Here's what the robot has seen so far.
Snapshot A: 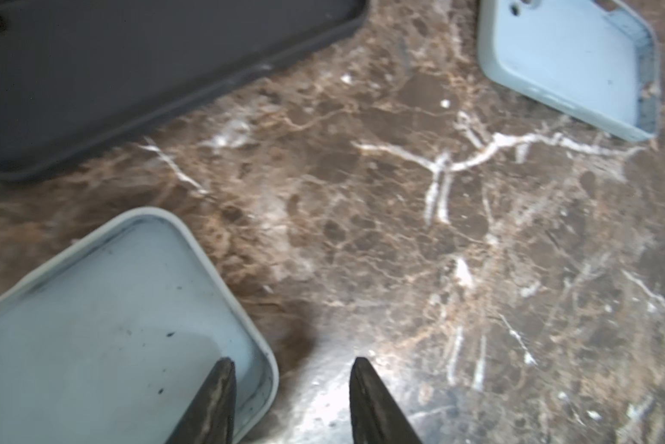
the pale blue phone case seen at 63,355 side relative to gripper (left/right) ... left
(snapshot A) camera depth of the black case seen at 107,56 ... 9.3cm
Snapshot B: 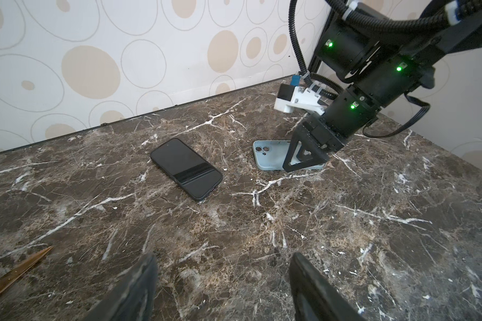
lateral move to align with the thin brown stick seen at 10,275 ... left by 27.5cm
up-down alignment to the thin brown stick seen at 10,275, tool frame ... down by 14.3cm
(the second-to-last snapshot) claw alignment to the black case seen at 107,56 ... left by 5.8cm, then up by 8.8cm
